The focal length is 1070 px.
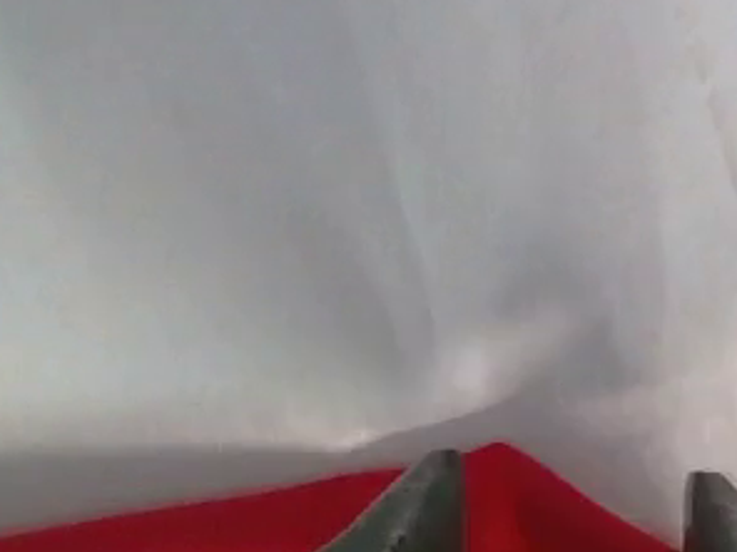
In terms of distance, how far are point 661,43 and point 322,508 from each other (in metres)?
0.083

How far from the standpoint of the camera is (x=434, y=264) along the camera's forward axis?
0.152 metres

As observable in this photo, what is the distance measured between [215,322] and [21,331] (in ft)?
0.082

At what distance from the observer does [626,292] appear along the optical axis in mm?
154

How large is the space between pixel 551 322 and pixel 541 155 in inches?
0.97

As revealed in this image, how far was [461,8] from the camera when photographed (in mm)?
142

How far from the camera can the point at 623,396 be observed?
159 mm

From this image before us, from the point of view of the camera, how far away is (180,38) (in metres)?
0.143

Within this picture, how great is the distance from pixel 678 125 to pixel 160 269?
7.3 centimetres

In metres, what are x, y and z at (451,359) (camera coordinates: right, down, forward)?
(0.013, 0.012, 0.156)

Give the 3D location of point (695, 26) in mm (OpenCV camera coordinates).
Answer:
(44, -34, 142)

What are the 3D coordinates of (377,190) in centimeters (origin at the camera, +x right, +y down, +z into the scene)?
(0.2, -1.1, 14.9)

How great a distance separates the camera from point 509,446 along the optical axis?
160mm

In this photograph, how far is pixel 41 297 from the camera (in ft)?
0.500

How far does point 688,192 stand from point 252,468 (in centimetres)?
7.5

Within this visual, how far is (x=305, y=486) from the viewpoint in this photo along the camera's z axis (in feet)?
0.530

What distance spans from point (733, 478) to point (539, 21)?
0.256 ft

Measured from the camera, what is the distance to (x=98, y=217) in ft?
0.489
